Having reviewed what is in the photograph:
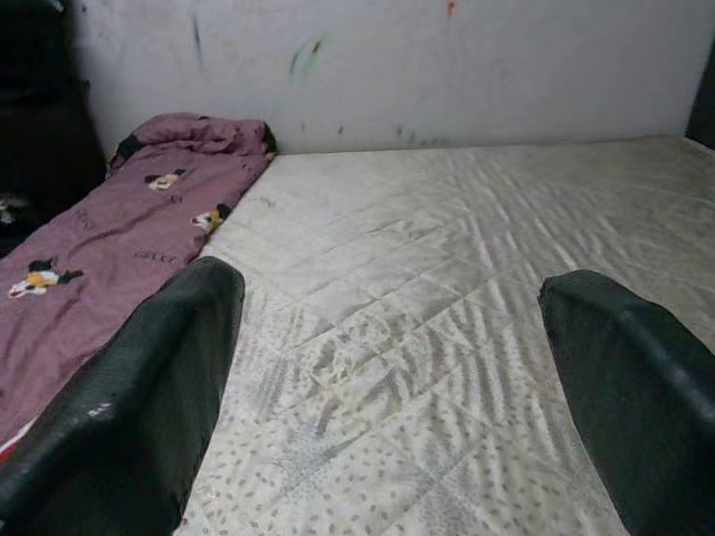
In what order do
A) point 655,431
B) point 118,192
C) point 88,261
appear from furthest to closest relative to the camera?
point 118,192 → point 88,261 → point 655,431

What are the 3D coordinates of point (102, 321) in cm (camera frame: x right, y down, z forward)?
(-40.5, 9.3, 72.3)

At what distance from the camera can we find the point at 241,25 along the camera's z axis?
1281 mm

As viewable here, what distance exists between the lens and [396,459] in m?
0.496

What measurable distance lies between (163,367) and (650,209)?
3.679ft

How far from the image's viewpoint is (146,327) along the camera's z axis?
0.068 m

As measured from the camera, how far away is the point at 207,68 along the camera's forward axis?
1.343 meters

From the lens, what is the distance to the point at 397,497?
45.9 centimetres

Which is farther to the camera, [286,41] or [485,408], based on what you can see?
[286,41]

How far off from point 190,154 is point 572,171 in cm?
106.9

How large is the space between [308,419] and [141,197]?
32.94 inches

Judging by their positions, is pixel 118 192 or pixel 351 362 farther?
pixel 118 192

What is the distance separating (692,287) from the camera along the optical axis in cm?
72.7

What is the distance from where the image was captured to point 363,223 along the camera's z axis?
3.243 feet

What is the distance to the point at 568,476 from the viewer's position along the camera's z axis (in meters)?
0.465

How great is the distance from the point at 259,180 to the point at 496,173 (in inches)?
25.11

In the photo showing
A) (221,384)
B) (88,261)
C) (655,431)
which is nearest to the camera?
(655,431)

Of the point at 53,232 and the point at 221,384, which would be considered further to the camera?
the point at 53,232

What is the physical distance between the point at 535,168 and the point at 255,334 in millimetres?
884

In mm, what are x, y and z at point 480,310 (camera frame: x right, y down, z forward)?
(193, 75, 706)

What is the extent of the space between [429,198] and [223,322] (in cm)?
102.7

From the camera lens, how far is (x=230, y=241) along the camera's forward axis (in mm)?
960

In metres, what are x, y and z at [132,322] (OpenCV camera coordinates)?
(-0.035, 0.009, 0.070)
